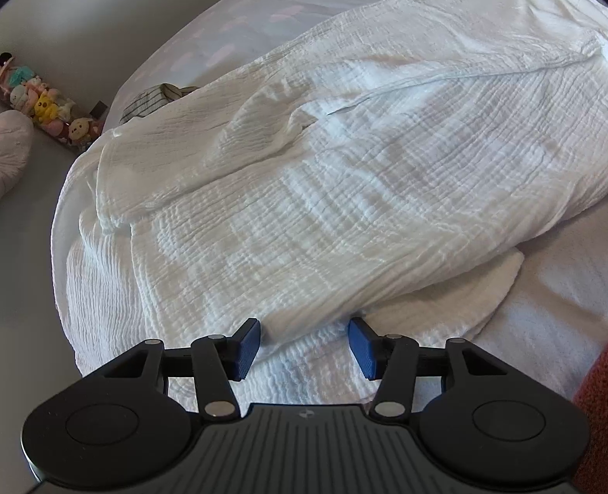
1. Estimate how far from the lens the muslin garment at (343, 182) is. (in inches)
8.1 inches.
